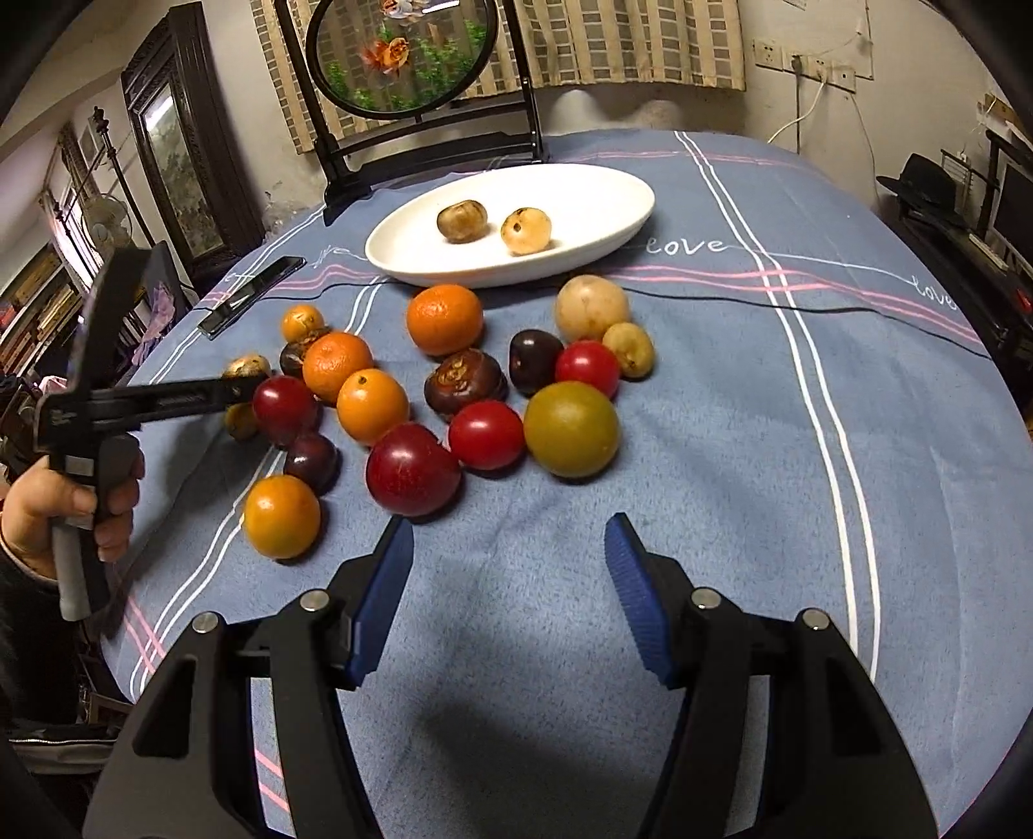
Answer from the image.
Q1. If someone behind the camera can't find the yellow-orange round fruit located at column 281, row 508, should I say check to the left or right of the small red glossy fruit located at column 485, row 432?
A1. left

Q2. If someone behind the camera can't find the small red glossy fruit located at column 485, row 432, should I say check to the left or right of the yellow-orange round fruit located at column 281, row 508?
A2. right

